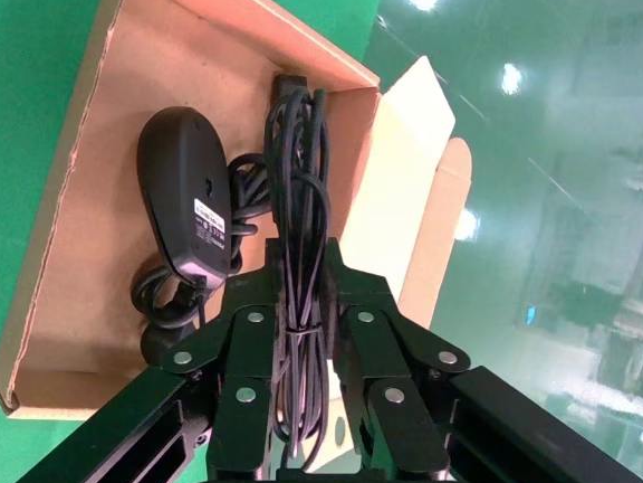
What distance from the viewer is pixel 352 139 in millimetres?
324

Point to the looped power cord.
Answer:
[162,297]

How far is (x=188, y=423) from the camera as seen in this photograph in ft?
0.31

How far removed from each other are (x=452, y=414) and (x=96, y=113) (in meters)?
0.23

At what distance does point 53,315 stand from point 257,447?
214 millimetres

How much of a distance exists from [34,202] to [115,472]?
19.9 cm

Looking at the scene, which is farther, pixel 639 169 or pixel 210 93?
pixel 639 169

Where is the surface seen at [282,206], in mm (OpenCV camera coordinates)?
(-12, -10, 141)

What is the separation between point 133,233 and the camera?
26.8 centimetres

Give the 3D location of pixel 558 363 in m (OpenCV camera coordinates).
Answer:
(0.365, 0.190, 0.785)

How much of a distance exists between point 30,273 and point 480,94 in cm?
43.9

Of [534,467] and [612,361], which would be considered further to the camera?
[612,361]

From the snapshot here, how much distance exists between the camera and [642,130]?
87.0 cm

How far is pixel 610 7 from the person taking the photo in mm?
690

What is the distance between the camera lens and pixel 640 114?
849 mm

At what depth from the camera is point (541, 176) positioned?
24.79 inches

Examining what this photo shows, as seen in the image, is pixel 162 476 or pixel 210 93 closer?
pixel 162 476

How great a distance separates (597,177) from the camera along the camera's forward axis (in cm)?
76.7

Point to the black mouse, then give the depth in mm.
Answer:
[184, 185], 233 mm
